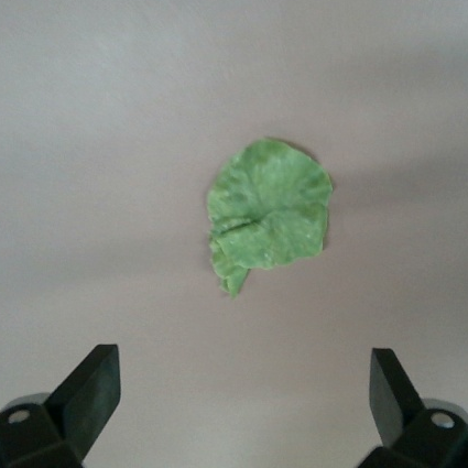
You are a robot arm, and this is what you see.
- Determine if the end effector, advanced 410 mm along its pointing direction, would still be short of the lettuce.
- No.
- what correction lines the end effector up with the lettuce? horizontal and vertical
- Right: 7 mm / up: 40 mm.
